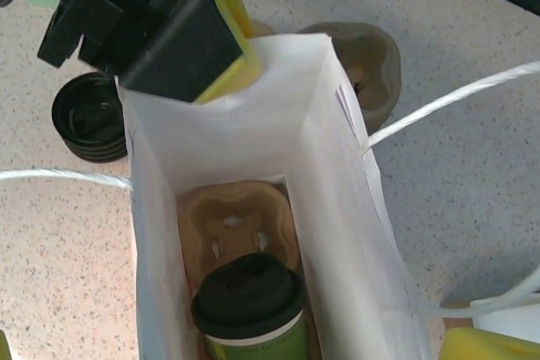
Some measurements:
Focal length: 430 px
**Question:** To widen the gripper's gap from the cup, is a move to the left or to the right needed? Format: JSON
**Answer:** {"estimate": "left"}

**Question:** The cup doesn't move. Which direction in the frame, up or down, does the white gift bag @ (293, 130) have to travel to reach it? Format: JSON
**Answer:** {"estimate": "down"}

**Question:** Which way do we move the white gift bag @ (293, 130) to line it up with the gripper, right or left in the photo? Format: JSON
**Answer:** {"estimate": "left"}

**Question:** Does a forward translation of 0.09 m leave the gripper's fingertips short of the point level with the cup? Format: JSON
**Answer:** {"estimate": true}

